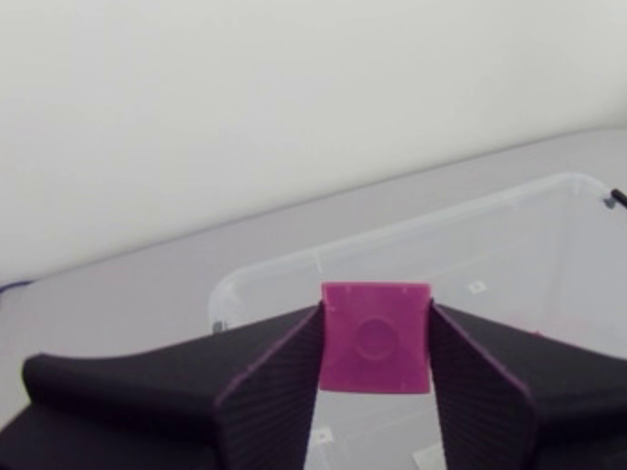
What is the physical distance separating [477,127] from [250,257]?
1.395 feet

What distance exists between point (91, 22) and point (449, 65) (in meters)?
0.52

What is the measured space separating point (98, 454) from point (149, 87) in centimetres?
54.8

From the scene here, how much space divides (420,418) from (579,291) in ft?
0.57

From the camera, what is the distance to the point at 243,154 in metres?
0.58

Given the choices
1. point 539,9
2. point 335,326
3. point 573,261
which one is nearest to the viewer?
point 335,326

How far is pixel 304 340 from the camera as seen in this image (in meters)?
0.09

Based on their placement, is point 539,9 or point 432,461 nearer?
point 432,461

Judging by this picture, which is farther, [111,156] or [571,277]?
[111,156]

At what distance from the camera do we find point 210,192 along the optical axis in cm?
60.6

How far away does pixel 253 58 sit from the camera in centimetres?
50.8

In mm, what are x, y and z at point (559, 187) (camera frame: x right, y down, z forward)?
(181, -34, 263)

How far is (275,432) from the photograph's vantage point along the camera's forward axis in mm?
68

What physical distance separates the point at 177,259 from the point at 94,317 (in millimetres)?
154

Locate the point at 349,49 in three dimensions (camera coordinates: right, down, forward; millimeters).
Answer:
(45, -255, 524)

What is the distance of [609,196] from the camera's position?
232 mm

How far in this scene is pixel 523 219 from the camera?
27.0 cm

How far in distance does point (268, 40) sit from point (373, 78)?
0.16 metres

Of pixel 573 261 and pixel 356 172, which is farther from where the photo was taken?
pixel 356 172

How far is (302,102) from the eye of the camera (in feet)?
1.83

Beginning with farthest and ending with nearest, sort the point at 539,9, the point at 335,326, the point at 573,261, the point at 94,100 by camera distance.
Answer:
the point at 539,9 → the point at 94,100 → the point at 573,261 → the point at 335,326

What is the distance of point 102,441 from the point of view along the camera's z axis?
0.04 m

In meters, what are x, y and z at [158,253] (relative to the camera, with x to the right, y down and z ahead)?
(-0.244, 0.032, 0.609)
